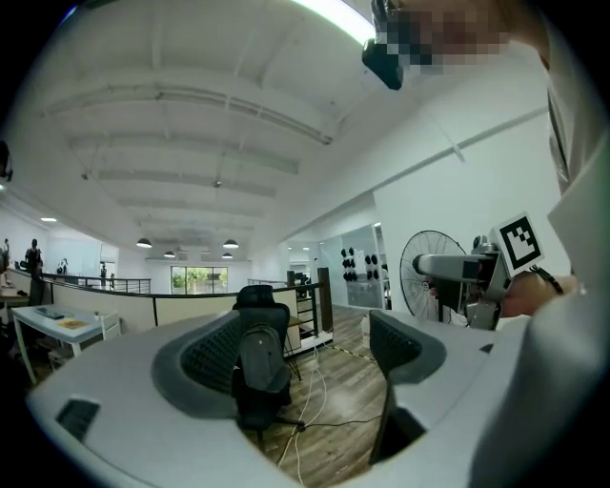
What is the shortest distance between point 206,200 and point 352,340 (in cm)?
544.6

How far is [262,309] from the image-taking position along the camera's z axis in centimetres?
103.5

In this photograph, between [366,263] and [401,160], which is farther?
[366,263]

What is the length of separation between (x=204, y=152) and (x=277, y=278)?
396.6 cm

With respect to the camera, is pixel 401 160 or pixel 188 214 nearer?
pixel 401 160

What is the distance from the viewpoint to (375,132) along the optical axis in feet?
5.178

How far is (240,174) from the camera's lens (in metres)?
3.321

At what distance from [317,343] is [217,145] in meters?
4.043

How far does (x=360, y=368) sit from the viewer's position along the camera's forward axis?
53.80 inches

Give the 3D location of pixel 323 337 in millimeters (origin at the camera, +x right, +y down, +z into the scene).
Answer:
(282, 1630, 2180)

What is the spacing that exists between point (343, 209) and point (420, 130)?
152.6cm

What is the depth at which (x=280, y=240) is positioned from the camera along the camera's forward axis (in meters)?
4.142

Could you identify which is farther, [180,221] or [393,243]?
[180,221]

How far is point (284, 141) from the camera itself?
244.3cm

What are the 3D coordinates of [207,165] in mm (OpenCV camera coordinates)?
(-2331, -1806, 2735)

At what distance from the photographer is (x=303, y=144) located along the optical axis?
254.2 cm

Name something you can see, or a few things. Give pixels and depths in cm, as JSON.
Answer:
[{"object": "backpack", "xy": [262, 357], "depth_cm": 77.9}]

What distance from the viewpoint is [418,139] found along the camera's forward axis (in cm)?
112.3
